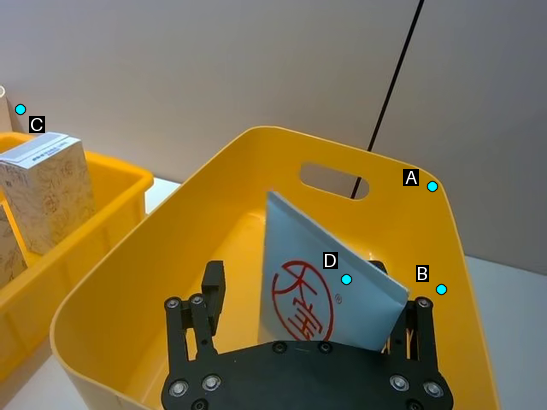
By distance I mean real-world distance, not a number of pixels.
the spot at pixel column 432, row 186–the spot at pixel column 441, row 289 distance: 0.116 m
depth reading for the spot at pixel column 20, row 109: 0.443 m
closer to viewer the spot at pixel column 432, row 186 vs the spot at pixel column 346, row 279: the spot at pixel column 346, row 279
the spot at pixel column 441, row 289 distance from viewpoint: 0.247 m
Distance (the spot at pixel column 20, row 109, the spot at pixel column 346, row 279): 0.508 m
